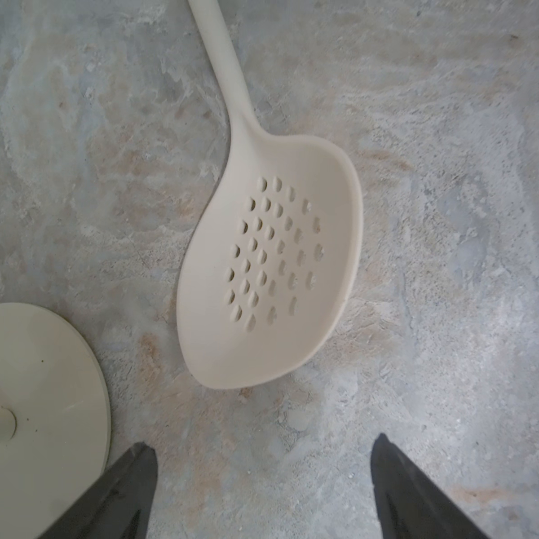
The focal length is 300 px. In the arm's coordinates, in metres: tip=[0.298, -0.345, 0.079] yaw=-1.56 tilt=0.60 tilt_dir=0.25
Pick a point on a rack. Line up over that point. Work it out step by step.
Rack: at (33, 364)
Where the gripper would land: (285, 398)
Offset right in the picture ≈ -0.150 m
Offset up in the picture ≈ 0.015 m
Picture right, in the arm's axes = (cos(yaw), sin(yaw)) = (cos(-1.56), sin(-1.56)) = (0.011, -1.000)
Picture up, in the arm's axes = (-sin(yaw), cos(yaw)) = (1.000, 0.011)
Move = offset right × picture right + offset up × picture up = -0.150 × (0.011, -1.000) + 0.015 × (1.000, 0.011) = (0.013, 0.150) m
New position = tip + move = (0.298, -0.345) + (0.013, 0.150) = (0.311, -0.195) m
Distance to move = √(0.013² + 0.150²) = 0.151 m
Lined up to begin with (within 0.02 m)? 0.151 ≥ 0.02, so no
